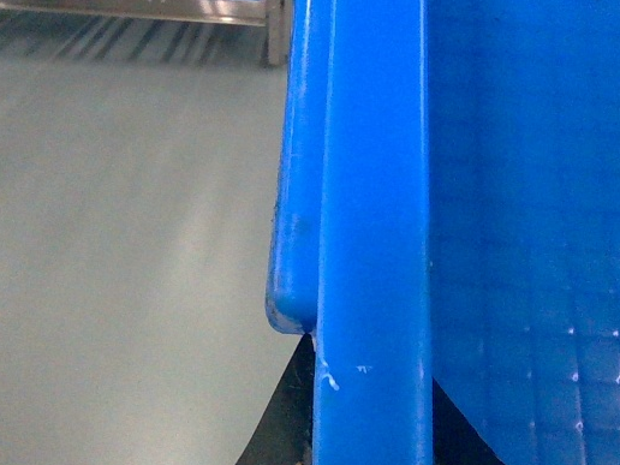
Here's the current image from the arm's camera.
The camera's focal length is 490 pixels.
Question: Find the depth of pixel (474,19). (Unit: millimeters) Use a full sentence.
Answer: The range from the camera to pixel (474,19) is 267 millimetres.

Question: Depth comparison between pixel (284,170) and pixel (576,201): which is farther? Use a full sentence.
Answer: Comparing pixel (284,170) with pixel (576,201), the object at greater depth is pixel (576,201).

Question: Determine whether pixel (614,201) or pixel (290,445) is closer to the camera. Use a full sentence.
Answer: For pixel (614,201) versus pixel (290,445), closer to the camera is pixel (290,445).

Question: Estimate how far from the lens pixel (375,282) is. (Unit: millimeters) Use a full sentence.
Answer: From where the picture was taken, pixel (375,282) is about 67 millimetres away.

